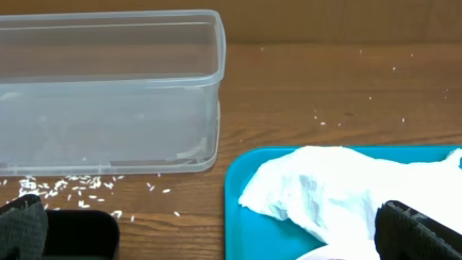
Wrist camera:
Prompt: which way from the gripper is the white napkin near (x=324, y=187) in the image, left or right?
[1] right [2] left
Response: 1

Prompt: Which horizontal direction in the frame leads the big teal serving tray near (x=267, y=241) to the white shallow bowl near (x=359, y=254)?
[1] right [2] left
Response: 1

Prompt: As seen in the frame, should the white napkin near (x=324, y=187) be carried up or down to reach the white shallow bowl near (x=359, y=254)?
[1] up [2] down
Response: 2

